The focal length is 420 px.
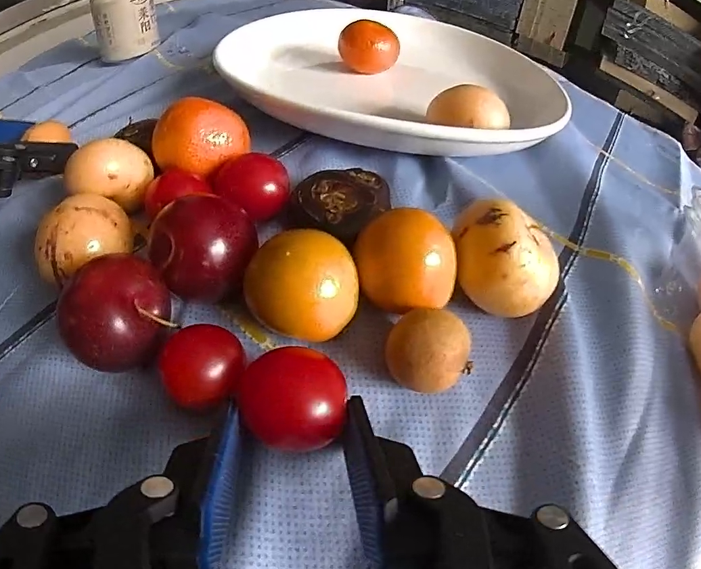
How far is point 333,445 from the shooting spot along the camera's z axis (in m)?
0.12

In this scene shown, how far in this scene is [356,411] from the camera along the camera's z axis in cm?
10.7

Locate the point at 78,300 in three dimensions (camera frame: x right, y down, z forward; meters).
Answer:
(-0.083, 0.004, 0.108)

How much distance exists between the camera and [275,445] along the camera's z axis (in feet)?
0.35

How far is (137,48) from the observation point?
1.069ft

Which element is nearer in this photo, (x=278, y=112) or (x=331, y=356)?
(x=331, y=356)

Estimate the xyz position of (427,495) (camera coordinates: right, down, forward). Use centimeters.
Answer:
(1.6, 4.1, 7.3)

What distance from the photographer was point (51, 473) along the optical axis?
0.10 m

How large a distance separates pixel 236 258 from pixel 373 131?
0.10m

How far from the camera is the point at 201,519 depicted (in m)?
0.06

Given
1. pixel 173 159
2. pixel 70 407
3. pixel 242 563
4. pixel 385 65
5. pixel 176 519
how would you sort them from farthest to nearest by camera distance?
pixel 385 65, pixel 173 159, pixel 70 407, pixel 242 563, pixel 176 519

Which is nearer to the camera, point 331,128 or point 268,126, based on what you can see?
point 331,128

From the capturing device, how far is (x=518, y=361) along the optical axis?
14.7cm

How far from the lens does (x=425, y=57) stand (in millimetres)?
332

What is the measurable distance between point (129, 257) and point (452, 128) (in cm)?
15.3

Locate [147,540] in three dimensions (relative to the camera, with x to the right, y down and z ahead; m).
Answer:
(-0.033, 0.044, 0.055)

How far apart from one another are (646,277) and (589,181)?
0.07m

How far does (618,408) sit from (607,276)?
7.0 cm

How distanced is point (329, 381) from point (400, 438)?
0.115 feet

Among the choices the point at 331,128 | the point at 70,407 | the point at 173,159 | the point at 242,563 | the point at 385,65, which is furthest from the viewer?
the point at 385,65

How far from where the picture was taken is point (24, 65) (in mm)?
362

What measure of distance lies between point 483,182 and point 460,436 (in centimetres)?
14.2

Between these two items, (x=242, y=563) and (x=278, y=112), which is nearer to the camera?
(x=242, y=563)
